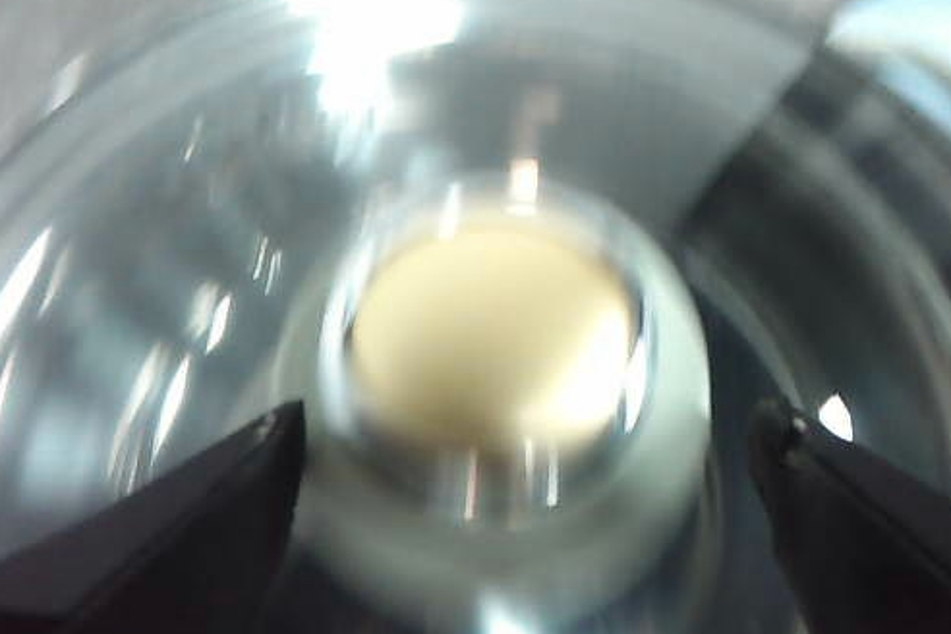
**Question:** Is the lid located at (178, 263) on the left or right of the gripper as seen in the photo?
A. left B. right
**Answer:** A.

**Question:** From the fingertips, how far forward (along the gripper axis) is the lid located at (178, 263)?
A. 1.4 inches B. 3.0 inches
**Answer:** B.

